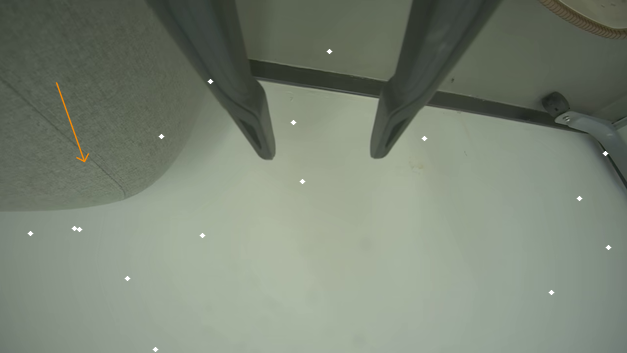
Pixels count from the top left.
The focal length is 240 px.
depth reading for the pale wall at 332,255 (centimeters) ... 34.6
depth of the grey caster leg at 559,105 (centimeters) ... 55.8
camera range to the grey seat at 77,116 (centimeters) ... 13.8
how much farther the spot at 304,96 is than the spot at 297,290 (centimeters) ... 14.4
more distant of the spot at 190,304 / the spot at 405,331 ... spot at 405,331
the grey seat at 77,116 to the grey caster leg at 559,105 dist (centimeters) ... 86.6
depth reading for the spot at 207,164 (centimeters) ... 35.5
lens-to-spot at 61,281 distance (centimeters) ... 25.4
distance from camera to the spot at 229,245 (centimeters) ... 31.7
